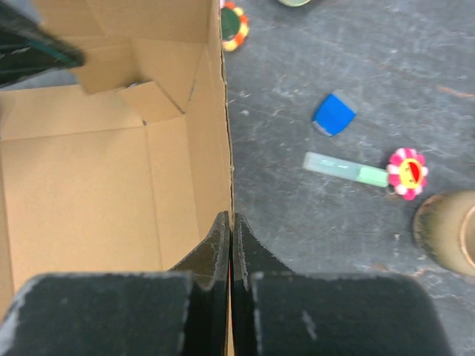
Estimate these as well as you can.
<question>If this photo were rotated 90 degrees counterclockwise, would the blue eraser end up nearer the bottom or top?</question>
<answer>top</answer>
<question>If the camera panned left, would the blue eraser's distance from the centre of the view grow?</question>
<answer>yes</answer>
